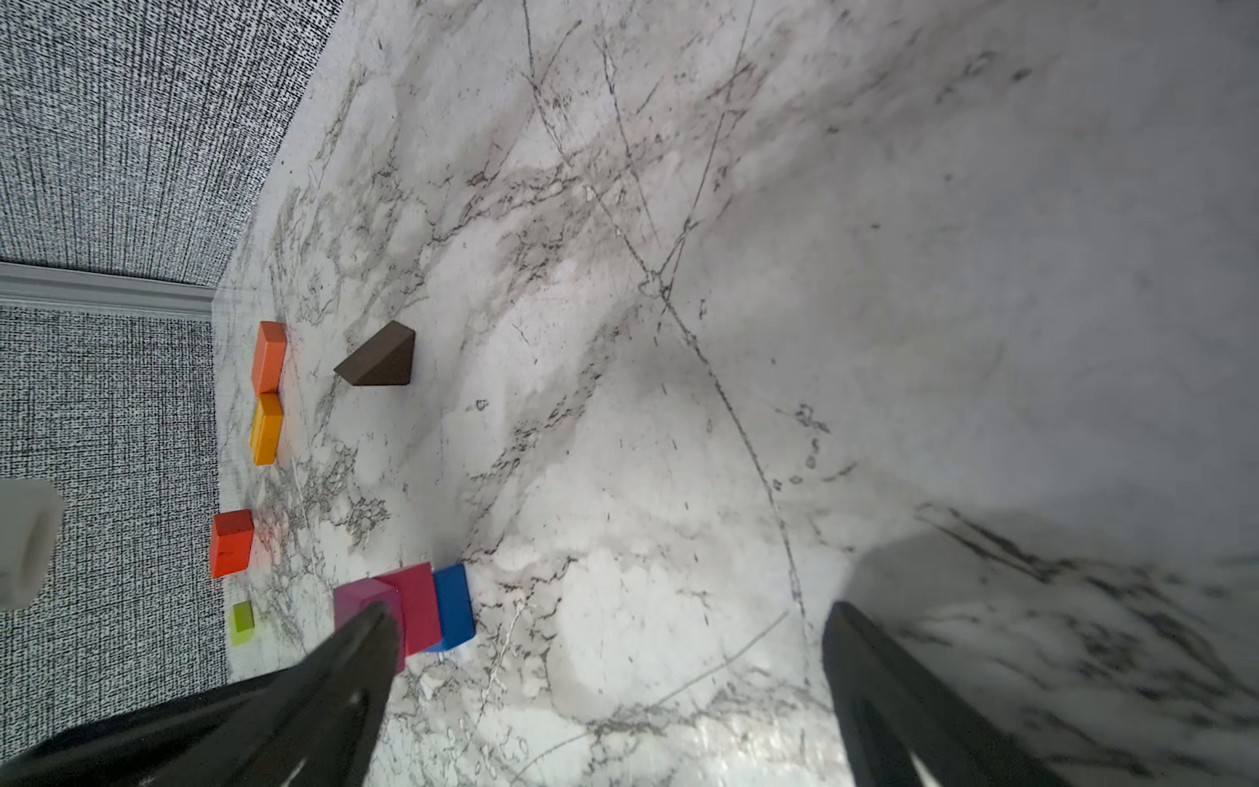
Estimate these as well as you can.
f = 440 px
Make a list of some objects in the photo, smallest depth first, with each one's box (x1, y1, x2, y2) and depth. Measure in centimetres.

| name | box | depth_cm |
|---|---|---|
| magenta block | [333, 578, 407, 673] | 17.2 |
| magenta block | [376, 563, 443, 656] | 18.0 |
| blue block | [427, 563, 475, 652] | 18.9 |
| brown triangular block | [335, 321, 416, 386] | 22.3 |
| orange block | [251, 321, 287, 394] | 38.0 |
| yellow block | [249, 393, 283, 466] | 39.1 |
| orange block | [210, 510, 254, 578] | 45.9 |
| lime green block | [228, 601, 254, 647] | 46.9 |

